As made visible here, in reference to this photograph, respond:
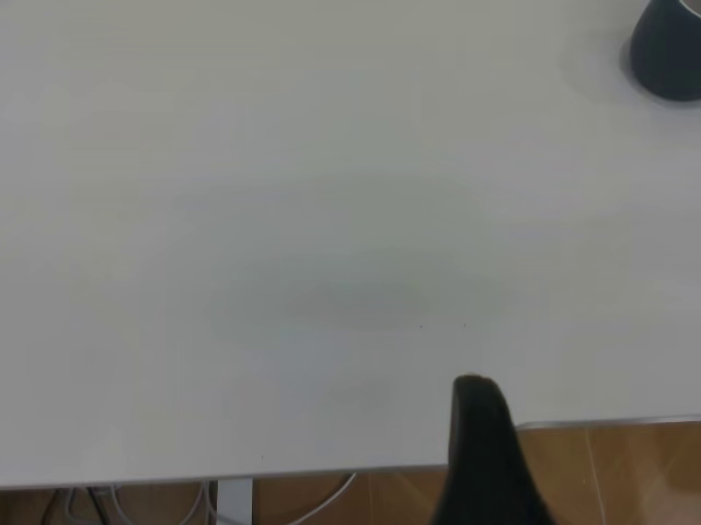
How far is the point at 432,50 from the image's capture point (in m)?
0.56

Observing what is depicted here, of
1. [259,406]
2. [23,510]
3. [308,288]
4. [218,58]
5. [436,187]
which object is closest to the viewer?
[259,406]

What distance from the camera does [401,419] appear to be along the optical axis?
437 millimetres

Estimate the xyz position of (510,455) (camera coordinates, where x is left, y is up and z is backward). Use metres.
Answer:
(-0.022, -0.027, -0.097)

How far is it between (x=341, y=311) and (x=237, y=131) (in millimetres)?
170

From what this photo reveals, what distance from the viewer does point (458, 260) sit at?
19.07 inches

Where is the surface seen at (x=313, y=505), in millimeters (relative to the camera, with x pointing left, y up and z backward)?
(75, -401, -1146)

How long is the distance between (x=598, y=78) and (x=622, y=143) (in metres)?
0.07

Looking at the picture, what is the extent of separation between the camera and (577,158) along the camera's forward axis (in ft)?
1.72

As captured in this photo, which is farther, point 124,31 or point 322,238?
point 124,31

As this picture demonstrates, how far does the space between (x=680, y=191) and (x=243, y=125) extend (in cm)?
33.9

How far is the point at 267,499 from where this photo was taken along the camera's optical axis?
114.9 cm

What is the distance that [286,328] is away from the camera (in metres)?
0.46

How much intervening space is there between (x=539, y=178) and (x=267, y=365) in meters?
0.25

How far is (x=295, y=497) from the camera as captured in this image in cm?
115.1

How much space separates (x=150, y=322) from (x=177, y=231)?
0.07 metres

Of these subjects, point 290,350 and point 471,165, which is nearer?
point 290,350

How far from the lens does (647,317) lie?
471 mm

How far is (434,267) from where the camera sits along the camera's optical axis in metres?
0.48

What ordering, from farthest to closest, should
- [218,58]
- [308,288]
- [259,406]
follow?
[218,58]
[308,288]
[259,406]

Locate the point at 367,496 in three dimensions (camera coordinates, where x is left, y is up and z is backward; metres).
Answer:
(-0.016, -0.387, -1.154)

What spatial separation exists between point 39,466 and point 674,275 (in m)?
0.44

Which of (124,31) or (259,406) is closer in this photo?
(259,406)
